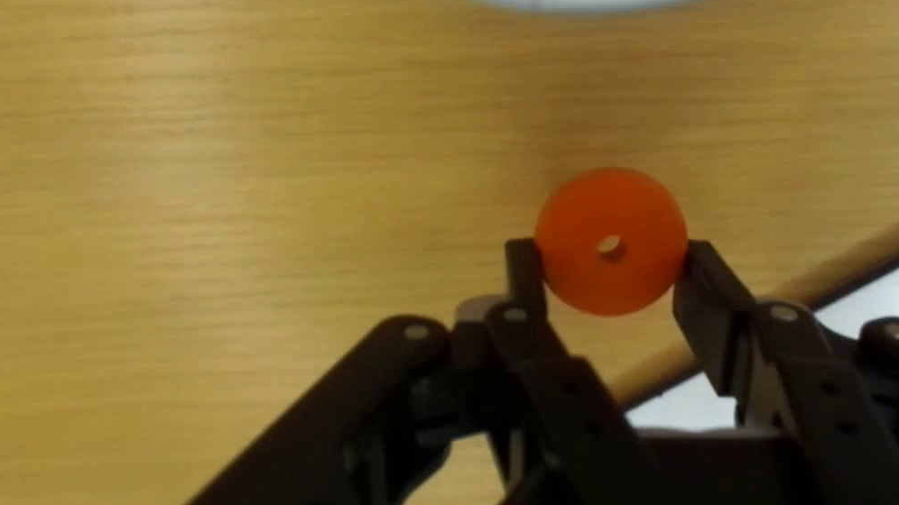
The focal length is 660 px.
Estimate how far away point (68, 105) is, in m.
0.180
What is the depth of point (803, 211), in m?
0.188
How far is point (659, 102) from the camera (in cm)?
17.9
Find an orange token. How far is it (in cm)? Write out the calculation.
Location: (609, 225)
Edge pixels: (592, 171), (632, 311)
Apparent size = √((632 - 592)² + (311 - 171)²) = 146 px
Real size ≈ 3.5 cm
Distance from the camera = focal length · real size / apparent size = 660 · 3.5 / 146 = 15.8 cm
